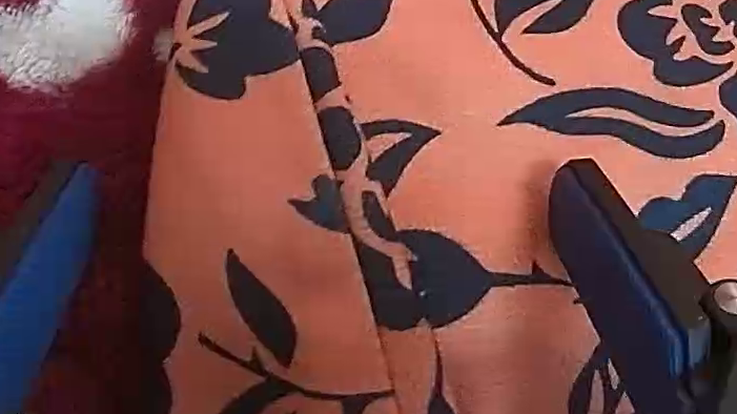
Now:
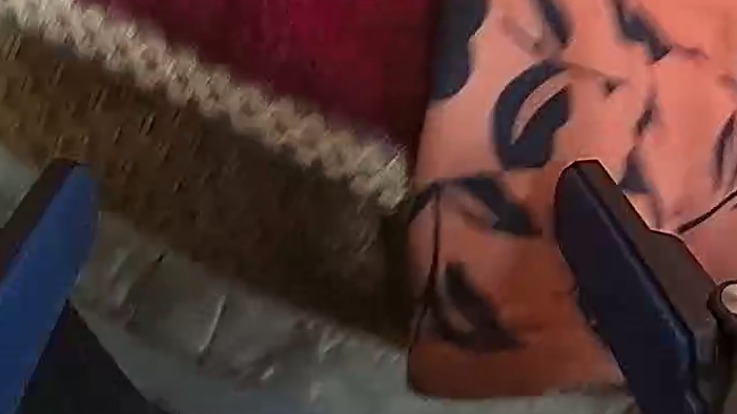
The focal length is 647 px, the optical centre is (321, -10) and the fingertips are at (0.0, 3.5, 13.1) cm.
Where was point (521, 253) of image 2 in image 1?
out of view
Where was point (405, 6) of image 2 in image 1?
[118, 299]
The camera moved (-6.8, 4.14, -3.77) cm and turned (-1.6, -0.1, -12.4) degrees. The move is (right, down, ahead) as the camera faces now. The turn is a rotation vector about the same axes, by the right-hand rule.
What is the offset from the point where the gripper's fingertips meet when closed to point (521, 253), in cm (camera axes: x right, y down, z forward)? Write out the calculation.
In image 1: out of view, so can't triangulate
Estimated depth ≈ 11.3 cm
Right of the camera ≈ 3.9 cm
Down from the camera ≈ 5.1 cm
From the fingertips = (right, down, depth) − fingertips = (3.9, 5.1, 11.3) − (0.0, 3.5, 13.1) = (3.9, 1.6, -1.8) cm
Between the fingers? maybe
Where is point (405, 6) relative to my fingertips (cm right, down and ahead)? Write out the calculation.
In image 1: (118, 299)
Lens distortion: too large to triangulate
Estimated depth ≈ 14.2 cm
Right of the camera = (x − centre x) × depth ÷ focal length = (405 − 321) × 14.2 ÷ 647 = 1.8 cm
Down from the camera = (y − centre y) × depth ÷ focal length = (6 − (-10)) × 14.2 ÷ 647 = 0.4 cm
From the fingertips = (right, down, depth) − fingertips = (1.8, 0.4, 14.2) − (0.0, 3.5, 13.1) = (1.8, -3.1, 1.1) cm
Between the fingers? no
